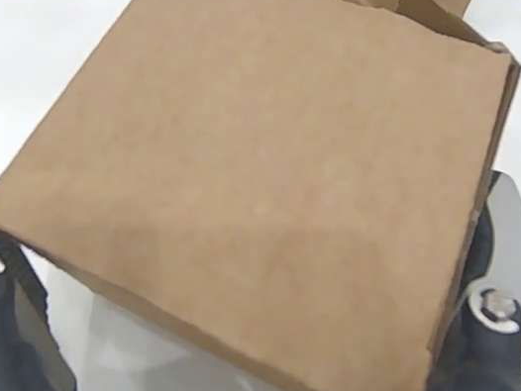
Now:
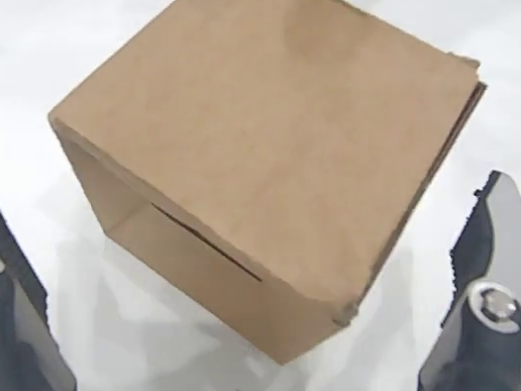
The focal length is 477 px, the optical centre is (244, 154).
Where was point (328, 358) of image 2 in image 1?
hidden
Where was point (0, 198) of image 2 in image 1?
out of view
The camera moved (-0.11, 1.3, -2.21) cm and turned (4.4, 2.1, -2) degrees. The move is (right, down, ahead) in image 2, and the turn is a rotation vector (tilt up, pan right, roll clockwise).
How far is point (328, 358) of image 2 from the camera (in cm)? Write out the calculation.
Match in image 1: hidden, so can't triangulate
Depth ~ 16.3 cm
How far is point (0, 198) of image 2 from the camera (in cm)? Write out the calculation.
Match in image 1: out of view, so can't triangulate
Depth ~ 17.9 cm
